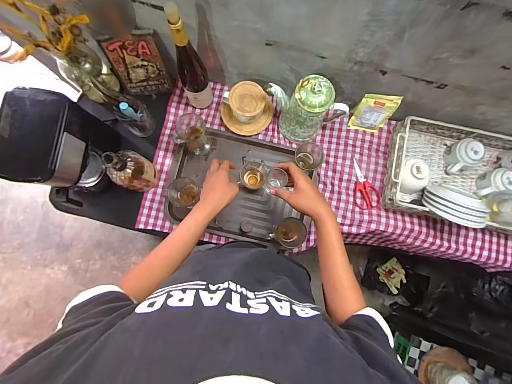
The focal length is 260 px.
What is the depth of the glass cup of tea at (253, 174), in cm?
77.1
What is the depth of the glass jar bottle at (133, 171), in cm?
69.6
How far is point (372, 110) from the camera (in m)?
0.749
